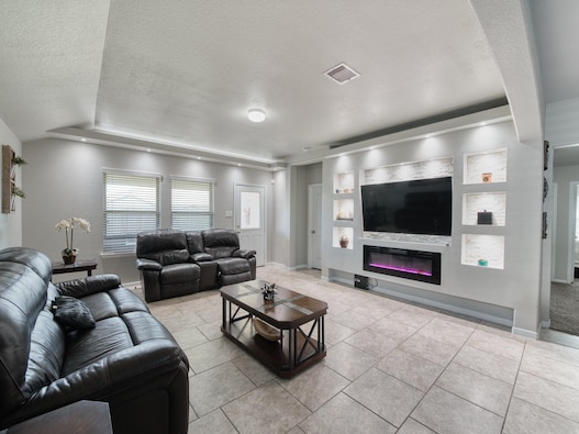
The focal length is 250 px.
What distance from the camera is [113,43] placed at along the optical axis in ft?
6.94

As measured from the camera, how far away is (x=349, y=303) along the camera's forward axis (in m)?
3.97

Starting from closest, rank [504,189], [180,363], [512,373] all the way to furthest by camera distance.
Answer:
[180,363]
[512,373]
[504,189]

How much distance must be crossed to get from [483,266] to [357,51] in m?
3.09

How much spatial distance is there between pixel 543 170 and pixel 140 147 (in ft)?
20.1

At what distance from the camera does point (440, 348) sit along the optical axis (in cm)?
261

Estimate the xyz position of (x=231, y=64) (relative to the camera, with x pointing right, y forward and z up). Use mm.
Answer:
(-531, 2366, 1413)

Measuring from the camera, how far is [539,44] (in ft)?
6.67

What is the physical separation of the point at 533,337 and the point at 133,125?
20.5ft

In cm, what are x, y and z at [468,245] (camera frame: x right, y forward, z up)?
(260, 354, -41)

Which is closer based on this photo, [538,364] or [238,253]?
[538,364]

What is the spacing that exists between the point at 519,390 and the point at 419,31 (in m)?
2.97

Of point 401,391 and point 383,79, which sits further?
point 383,79

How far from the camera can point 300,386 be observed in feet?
6.85

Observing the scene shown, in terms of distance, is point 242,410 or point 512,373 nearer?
point 242,410

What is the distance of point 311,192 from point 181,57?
4679 mm

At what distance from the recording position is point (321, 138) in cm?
480

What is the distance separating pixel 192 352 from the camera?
8.65 feet

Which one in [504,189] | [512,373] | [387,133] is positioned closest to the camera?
[512,373]

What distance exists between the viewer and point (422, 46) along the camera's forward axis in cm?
205

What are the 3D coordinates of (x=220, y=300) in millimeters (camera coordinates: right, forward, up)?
(-1111, 4163, -1357)

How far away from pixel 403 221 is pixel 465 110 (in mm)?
1790

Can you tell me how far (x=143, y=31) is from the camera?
196 cm
